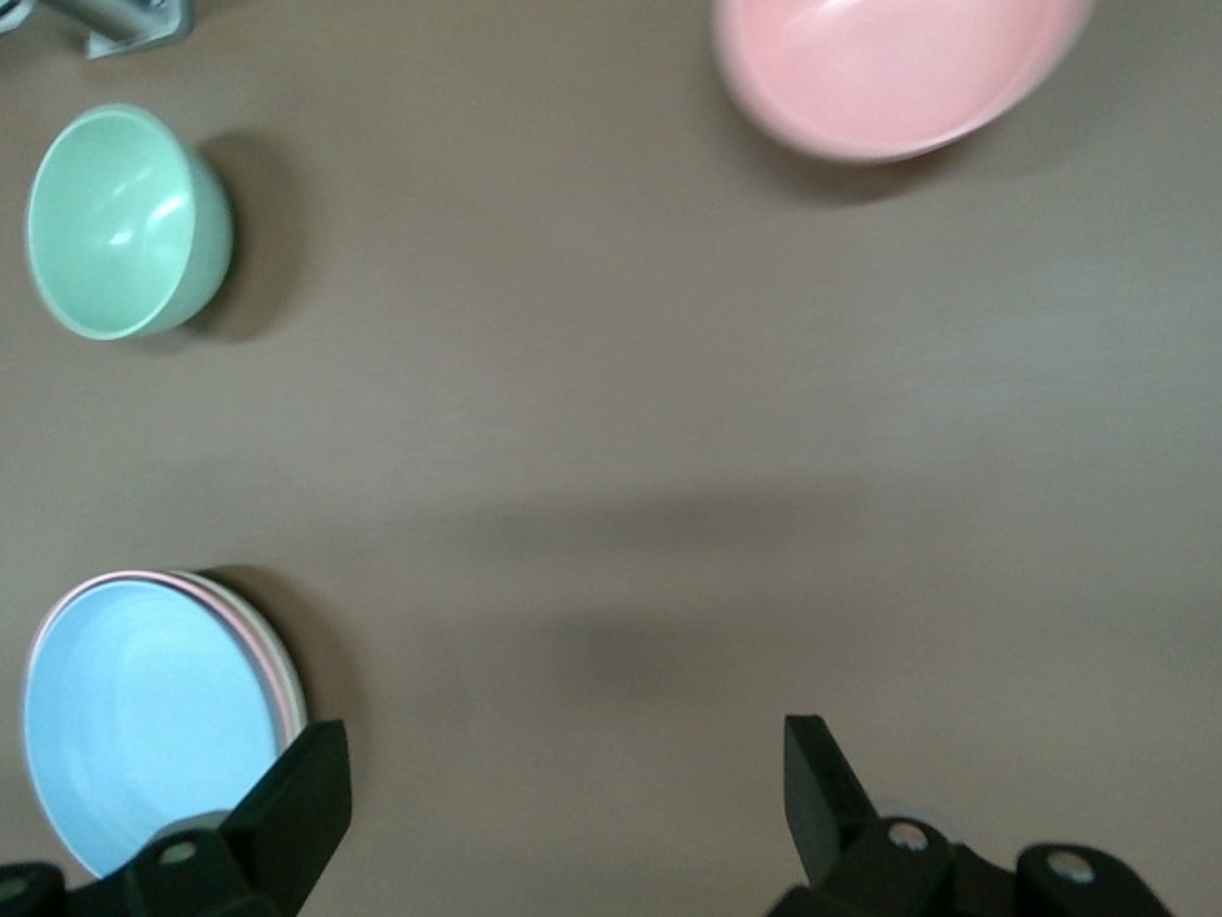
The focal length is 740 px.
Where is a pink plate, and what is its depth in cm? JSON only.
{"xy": [875, 81], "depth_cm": 33.3}
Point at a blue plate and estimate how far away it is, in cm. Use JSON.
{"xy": [149, 715], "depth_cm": 45.6}
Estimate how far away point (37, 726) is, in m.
0.45
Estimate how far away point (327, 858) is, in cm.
13.8
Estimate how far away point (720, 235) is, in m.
0.36
